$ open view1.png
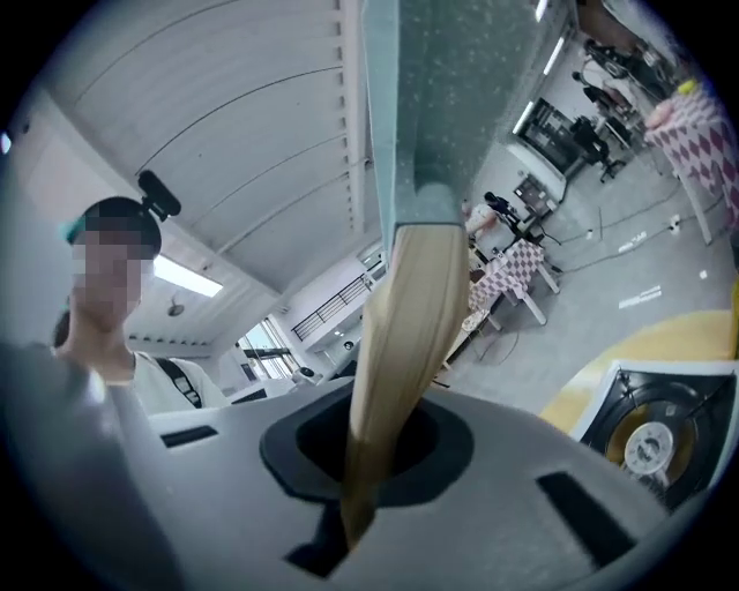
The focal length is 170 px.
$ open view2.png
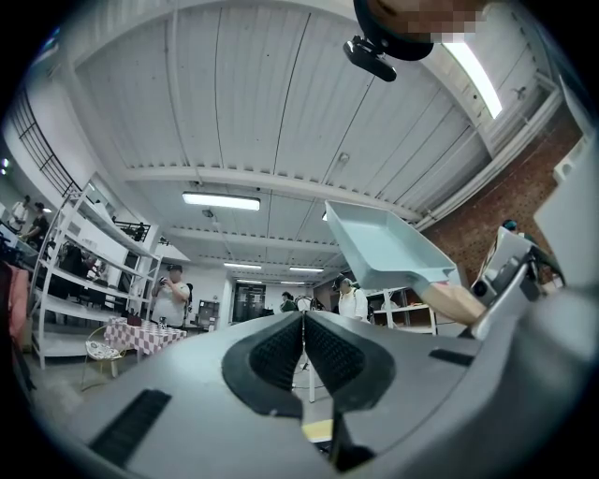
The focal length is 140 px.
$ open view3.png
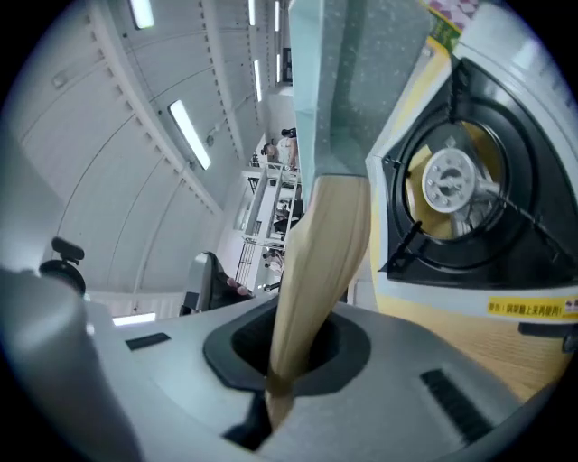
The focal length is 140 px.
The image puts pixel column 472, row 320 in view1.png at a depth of 1.9 metres.
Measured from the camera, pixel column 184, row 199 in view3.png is 2.1 metres away.
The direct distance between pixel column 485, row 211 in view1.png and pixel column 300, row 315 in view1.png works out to 5.4 metres.
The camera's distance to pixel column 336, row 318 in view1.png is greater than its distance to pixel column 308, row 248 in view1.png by 2.6 metres.
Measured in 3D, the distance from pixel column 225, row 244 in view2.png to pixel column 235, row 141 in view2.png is 3.2 metres.
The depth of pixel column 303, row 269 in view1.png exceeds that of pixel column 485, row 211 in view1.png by 1.5 metres.
